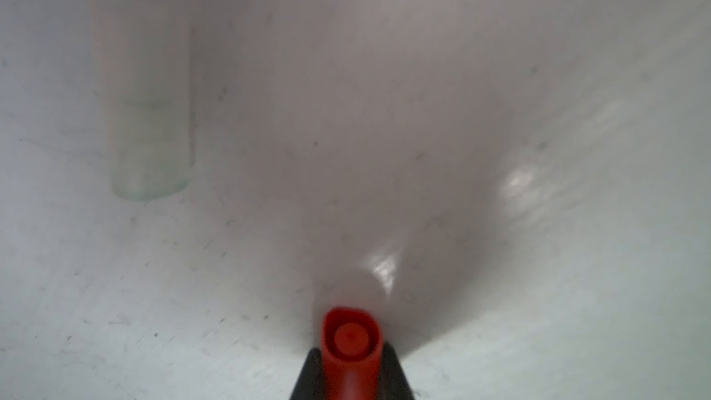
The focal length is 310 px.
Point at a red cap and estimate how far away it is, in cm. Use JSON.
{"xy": [351, 331], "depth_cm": 8.4}
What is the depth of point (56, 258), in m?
0.093
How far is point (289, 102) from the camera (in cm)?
6.2
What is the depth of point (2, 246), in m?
0.094
